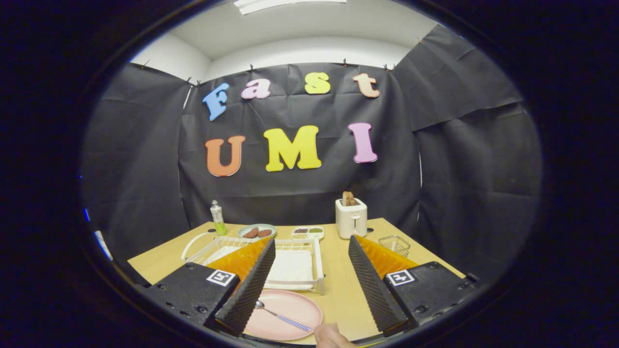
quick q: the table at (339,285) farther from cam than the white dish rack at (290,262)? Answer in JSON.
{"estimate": false}

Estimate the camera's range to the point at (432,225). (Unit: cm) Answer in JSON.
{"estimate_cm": 77.7}

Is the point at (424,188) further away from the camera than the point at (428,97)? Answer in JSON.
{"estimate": true}

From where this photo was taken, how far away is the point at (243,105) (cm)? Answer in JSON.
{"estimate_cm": 89.3}

